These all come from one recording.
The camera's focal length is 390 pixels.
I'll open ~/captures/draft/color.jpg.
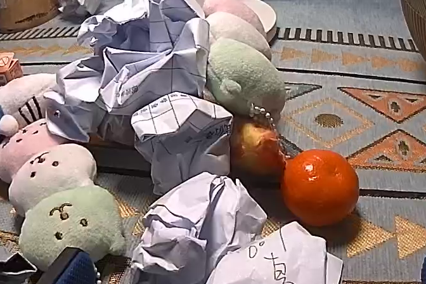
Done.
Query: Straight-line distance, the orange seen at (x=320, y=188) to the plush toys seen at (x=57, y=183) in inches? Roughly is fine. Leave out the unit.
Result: 5
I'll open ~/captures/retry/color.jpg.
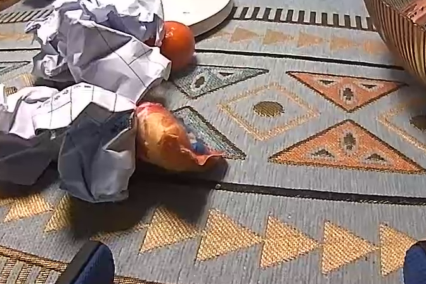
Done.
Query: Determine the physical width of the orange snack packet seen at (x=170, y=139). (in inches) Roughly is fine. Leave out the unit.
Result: 1
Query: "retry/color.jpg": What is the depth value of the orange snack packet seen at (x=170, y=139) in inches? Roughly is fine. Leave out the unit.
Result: 6
